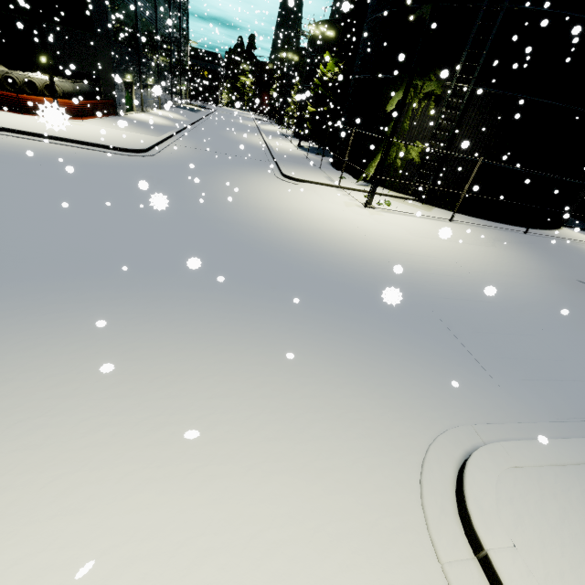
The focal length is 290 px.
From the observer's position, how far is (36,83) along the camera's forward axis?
1842 cm

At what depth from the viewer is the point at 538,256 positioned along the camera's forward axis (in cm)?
1348

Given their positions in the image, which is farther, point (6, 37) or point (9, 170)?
point (6, 37)

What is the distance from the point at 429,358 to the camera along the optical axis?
5.64 m

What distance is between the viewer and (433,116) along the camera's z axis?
53.6 feet

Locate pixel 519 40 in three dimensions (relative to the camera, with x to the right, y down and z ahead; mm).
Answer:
(10629, -11784, 13688)

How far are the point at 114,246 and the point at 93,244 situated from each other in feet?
1.43

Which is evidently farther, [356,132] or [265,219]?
[356,132]

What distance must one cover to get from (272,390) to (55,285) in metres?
4.46

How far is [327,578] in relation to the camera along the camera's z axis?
268cm

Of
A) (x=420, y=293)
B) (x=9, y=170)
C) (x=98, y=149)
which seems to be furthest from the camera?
(x=98, y=149)

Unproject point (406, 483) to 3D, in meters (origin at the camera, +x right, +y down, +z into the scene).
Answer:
(1.37, 2.31, 3.52)

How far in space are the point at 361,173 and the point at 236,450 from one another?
2041cm

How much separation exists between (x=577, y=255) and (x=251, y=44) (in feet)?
297

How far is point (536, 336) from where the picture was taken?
7.16 metres

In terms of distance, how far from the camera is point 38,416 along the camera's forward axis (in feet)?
11.1

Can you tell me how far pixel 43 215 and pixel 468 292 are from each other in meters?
11.8

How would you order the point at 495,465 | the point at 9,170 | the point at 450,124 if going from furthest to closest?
1. the point at 450,124
2. the point at 9,170
3. the point at 495,465

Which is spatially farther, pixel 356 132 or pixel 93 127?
pixel 356 132

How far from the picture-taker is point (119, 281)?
5.82 metres

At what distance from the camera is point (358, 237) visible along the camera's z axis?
35.6ft

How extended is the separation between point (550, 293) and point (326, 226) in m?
7.90

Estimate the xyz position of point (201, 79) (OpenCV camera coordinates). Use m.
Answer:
(-23.32, -54.49, 75.00)
